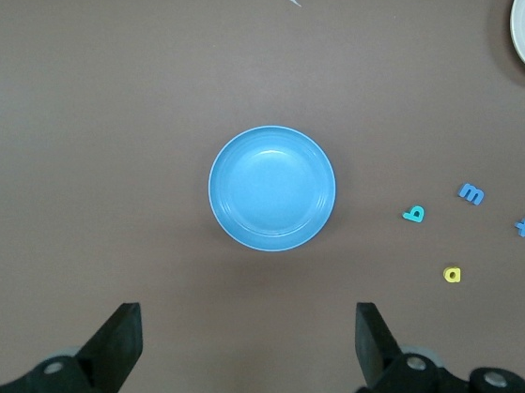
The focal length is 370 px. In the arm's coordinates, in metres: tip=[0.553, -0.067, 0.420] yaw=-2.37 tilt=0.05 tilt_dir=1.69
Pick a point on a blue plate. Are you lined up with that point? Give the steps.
Blue plate: at (271, 188)
Spot straight below the gripper: (274, 179)
Gap right in the picture ≈ -0.004 m
Gap up in the picture ≈ -0.016 m
Picture right, in the arm's axes = (cos(yaw), sin(yaw)) = (cos(-2.37), sin(-2.37)) = (-0.717, -0.697)
Picture up, in the arm's axes = (-sin(yaw), cos(yaw)) = (0.697, -0.717)
Move = gap right × picture right + gap up × picture up = -0.004 × (-0.717, -0.697) + (-0.016) × (0.697, -0.717) = (-0.008, 0.014) m
Goal = tip + move = (0.553, -0.067) + (-0.008, 0.014) = (0.545, -0.053) m
Distance to move = √((-0.008)² + 0.014²) = 0.016 m
Lined up (within 0.02 m)? 0.016 < 0.02, so yes
